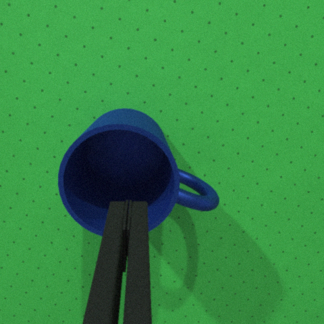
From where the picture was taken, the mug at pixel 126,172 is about 248 millimetres away.
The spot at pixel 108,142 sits 240 millimetres from the camera.
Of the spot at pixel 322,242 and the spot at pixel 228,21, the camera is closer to the spot at pixel 228,21.
